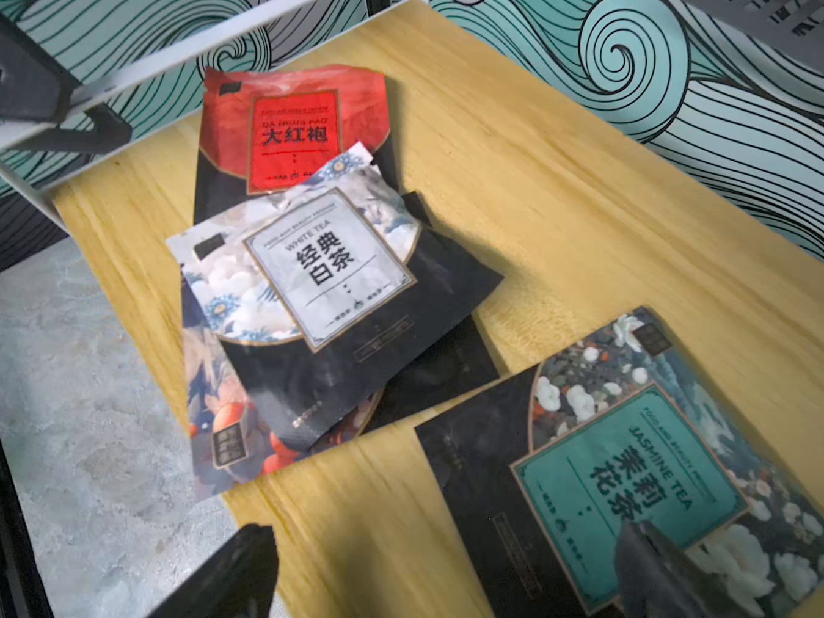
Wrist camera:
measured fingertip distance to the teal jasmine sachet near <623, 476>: 55 millimetres
